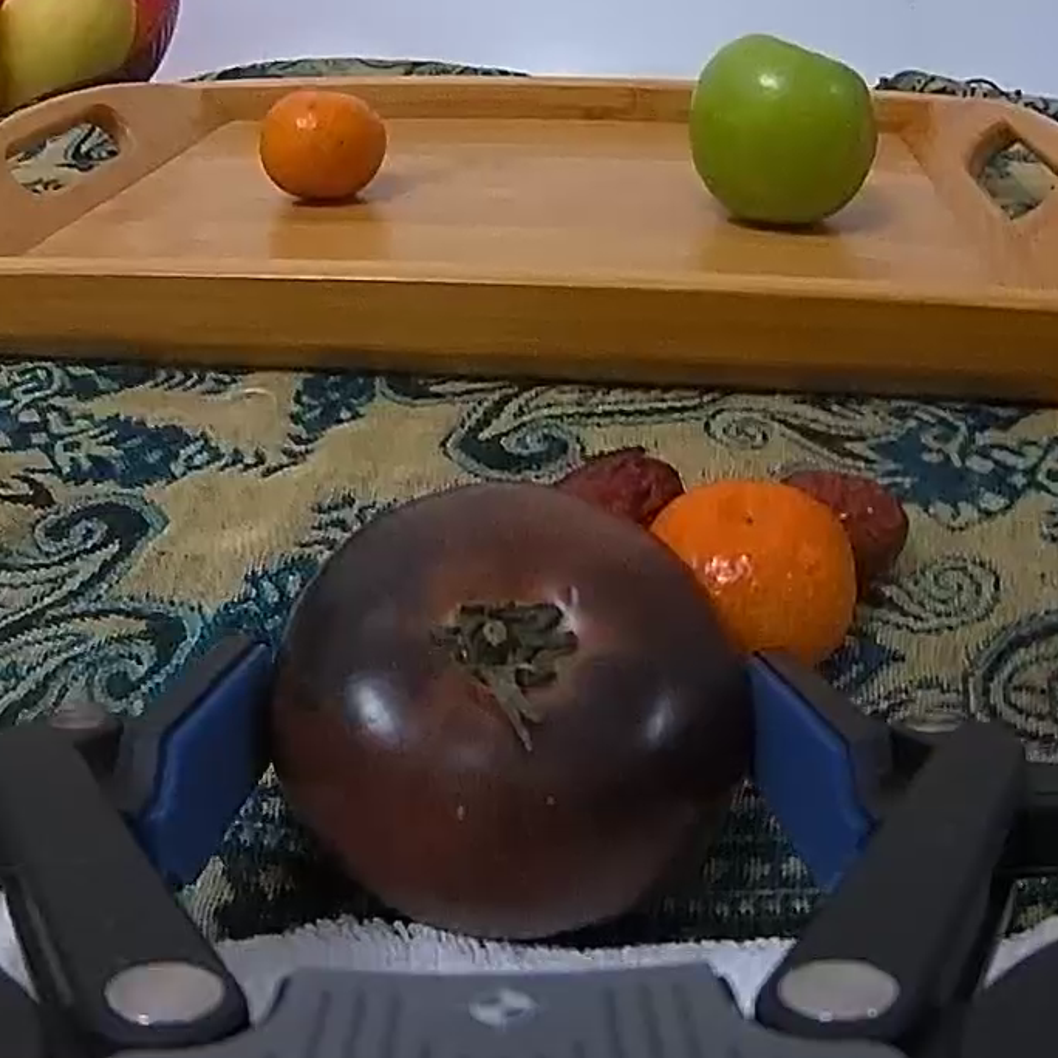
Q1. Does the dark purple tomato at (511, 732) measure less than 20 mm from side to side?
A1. no

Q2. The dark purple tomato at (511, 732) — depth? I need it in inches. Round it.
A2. approx. 4 in

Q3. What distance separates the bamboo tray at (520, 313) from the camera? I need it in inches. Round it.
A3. approx. 10 in

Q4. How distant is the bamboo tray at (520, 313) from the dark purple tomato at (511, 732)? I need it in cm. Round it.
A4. approx. 16 cm

